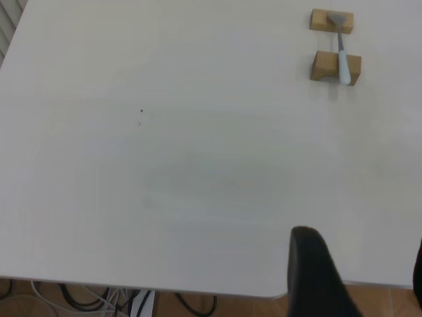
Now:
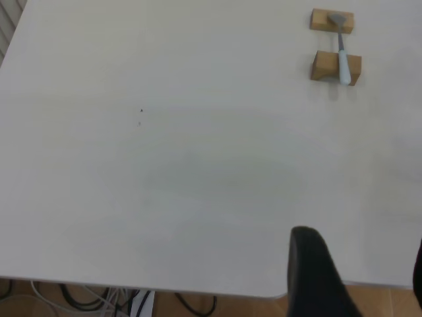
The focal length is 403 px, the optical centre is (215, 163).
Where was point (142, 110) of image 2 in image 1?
[142, 110]
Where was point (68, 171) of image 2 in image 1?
[67, 171]
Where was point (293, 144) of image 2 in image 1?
[292, 145]
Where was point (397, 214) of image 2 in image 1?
[397, 214]
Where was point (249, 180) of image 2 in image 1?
[249, 180]
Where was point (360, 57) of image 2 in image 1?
[359, 57]
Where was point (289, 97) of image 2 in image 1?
[288, 97]
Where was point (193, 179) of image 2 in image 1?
[193, 179]
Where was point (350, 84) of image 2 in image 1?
[350, 84]
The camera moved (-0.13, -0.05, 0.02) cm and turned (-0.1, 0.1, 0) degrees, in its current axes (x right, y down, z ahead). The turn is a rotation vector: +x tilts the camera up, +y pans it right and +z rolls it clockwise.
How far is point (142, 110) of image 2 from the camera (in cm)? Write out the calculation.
In image 1: (142, 110)
Lens distortion: small
Without the rotation = (142, 110) rotated by (0.1, -0.1, 0) degrees = (141, 109)
Disparity in x = 141 − 142 = -1 px, too small to triangulate
Depth by eye ≈ 56.4 cm
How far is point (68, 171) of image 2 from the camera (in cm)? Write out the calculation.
In image 1: (67, 171)
Lens distortion: small
Without the rotation = (67, 171) rotated by (0.1, -0.1, 0) degrees = (66, 170)
Disparity in x = 66 − 68 = -2 px, too small to triangulate
Depth by eye ≈ 52.2 cm
